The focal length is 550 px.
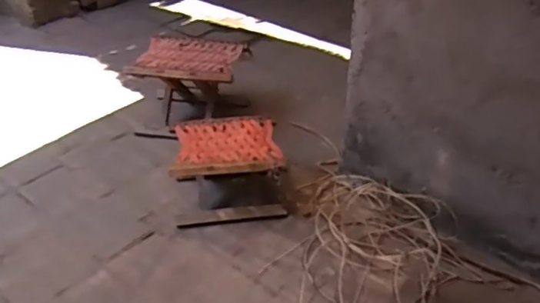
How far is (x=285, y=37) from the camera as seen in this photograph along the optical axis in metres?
2.576

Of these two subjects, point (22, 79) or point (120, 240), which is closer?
point (120, 240)

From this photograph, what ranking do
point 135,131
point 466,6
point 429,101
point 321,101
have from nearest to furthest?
point 466,6
point 429,101
point 135,131
point 321,101

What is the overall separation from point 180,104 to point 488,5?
1103mm

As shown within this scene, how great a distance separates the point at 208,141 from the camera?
141.3 cm

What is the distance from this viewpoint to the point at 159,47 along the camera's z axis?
5.923 ft

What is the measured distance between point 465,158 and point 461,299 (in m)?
0.329

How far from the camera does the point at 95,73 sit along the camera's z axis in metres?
2.176

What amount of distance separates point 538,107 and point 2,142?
1497mm

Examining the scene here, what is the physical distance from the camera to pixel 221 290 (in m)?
1.232

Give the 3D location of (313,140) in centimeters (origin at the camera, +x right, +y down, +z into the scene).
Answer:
(14.4, -3.7, 180.7)

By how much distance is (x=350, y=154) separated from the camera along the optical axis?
1520 millimetres

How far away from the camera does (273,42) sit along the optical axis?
258.5 cm

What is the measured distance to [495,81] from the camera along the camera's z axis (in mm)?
1155

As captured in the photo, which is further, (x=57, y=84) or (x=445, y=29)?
(x=57, y=84)

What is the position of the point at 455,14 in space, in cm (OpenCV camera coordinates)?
(39.2, -28.9, 115.4)

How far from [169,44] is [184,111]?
0.237 meters

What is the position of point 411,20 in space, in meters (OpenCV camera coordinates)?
(0.318, -0.294, 1.224)

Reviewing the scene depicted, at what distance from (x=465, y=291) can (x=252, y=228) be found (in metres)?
0.543

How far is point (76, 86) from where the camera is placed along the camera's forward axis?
2061mm

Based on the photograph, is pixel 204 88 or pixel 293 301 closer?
pixel 293 301

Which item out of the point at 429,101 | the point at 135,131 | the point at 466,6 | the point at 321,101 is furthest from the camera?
the point at 321,101

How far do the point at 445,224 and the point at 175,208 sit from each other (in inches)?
27.40
